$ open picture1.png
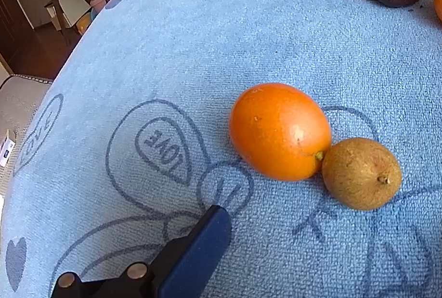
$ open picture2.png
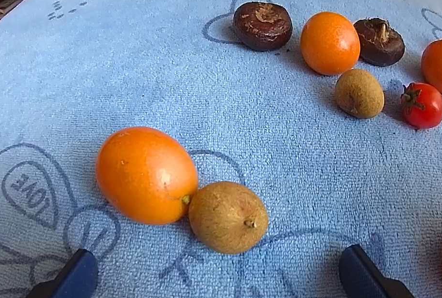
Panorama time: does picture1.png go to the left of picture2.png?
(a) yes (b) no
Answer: a
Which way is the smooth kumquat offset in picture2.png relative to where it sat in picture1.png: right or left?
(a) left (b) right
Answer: a
